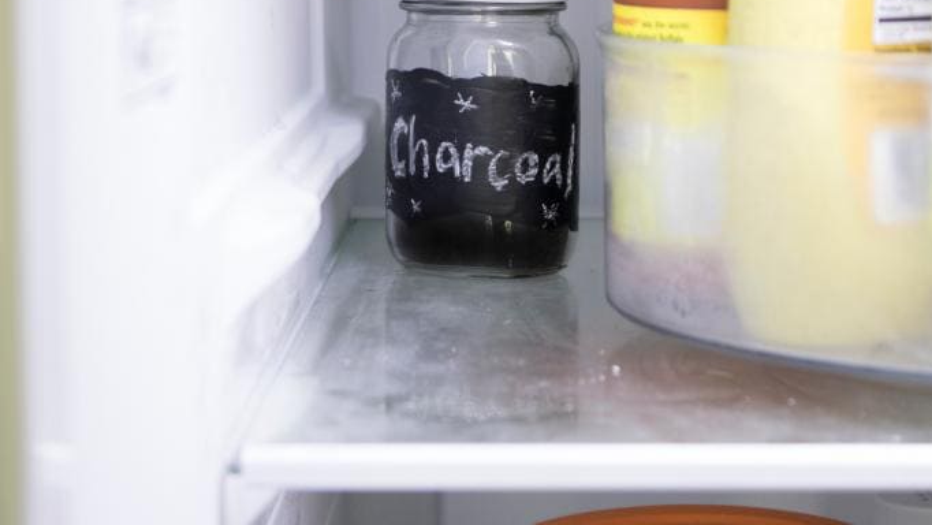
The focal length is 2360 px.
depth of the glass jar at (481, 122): 102 cm.
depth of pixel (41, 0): 72 cm.
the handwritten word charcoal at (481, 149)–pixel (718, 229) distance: 18 cm.
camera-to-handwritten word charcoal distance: 102 cm.
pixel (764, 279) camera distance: 85 cm.
